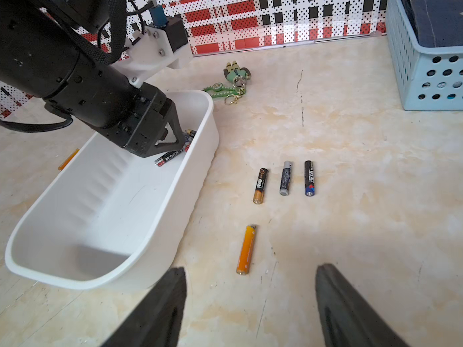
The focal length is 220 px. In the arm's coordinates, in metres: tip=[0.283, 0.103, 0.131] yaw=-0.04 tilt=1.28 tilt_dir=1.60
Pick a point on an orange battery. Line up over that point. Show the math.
Orange battery: pixel (249, 238)
Going straight down, the gripper lands at: (281, 340)
Error right in the picture ≈ -0.024 m
Error up in the picture ≈ 0.076 m
Picture right, in the arm's axes = (cos(yaw), sin(yaw)) = (cos(-0.04), sin(-0.04)) = (0.999, -0.040)
Picture up, in the arm's axes = (-sin(yaw), cos(yaw)) = (0.040, 0.999)
Move = error right * picture right + error up * picture up = -0.024 * (0.999, -0.040) + 0.076 * (0.040, 0.999) = (-0.021, 0.077) m
New position = tip + move = (0.283, 0.103) + (-0.021, 0.077) = (0.262, 0.180) m
Length of the move = sqrt((-0.021)^2 + 0.077^2) = 0.080 m
Lined up before the move (within 0.02 m)? 0.080 >= 0.02, so no
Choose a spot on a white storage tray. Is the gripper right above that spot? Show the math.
White storage tray: pixel (98, 233)
Going straight down, the gripper lands at: (281, 340)
Error right in the picture ≈ -0.218 m
Error up in the picture ≈ 0.103 m
Picture right, in the arm's axes = (cos(yaw), sin(yaw)) = (cos(-0.04), sin(-0.04)) = (0.999, -0.040)
Picture up, in the arm's axes = (-sin(yaw), cos(yaw)) = (0.040, 0.999)
Move = error right * picture right + error up * picture up = -0.218 * (0.999, -0.040) + 0.103 * (0.040, 0.999) = (-0.214, 0.112) m
New position = tip + move = (0.283, 0.103) + (-0.214, 0.112) = (0.069, 0.215) m
Length of the move = sqrt((-0.214)^2 + 0.112^2) = 0.242 m
Lined up (within 0.02 m)? 0.242 >= 0.02, so no
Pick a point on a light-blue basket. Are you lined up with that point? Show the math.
Light-blue basket: pixel (459, 90)
Going straight down, the gripper lands at: (281, 340)
Error right in the picture ≈ 0.230 m
Error up in the picture ≈ 0.203 m
Picture right, in the arm's axes = (cos(yaw), sin(yaw)) = (cos(-0.04), sin(-0.04)) = (0.999, -0.040)
Picture up, in the arm's axes = (-sin(yaw), cos(yaw)) = (0.040, 0.999)
Move = error right * picture right + error up * picture up = 0.230 * (0.999, -0.040) + 0.203 * (0.040, 0.999) = (0.238, 0.194) m
New position = tip + move = (0.283, 0.103) + (0.238, 0.194) = (0.521, 0.297) m
Length of the move = sqrt(0.238^2 + 0.194^2) = 0.307 m
Lined up (within 0.02 m)? 0.307 >= 0.02, so no
